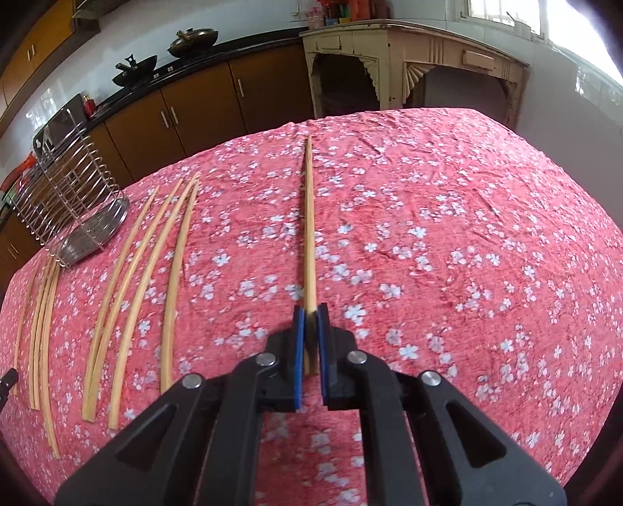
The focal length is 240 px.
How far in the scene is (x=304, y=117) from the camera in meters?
1.22

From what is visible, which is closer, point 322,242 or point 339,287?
point 339,287

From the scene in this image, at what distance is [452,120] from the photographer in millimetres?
301

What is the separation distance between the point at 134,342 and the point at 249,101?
50.16 inches

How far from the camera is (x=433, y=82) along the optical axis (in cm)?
103.5

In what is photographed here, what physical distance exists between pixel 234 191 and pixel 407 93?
588 mm

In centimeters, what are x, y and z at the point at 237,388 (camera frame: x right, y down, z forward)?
(-2.2, 4.1, 6.3)

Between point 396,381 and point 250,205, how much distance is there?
0.566ft

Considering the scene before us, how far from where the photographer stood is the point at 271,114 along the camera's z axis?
1.14 m

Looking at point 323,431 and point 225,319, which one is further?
point 225,319

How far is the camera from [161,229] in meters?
0.19

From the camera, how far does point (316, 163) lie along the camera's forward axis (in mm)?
226

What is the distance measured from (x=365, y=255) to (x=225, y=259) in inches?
3.73

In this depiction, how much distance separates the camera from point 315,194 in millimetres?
194

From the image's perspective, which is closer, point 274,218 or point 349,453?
point 349,453

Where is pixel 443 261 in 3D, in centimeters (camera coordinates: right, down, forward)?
(8.6, 0.5, 13.8)

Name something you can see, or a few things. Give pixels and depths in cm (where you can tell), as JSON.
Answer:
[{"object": "single chopstick", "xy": [309, 218], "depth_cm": 17.1}, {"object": "rack", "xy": [66, 194]}]

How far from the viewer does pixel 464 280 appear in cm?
12.7
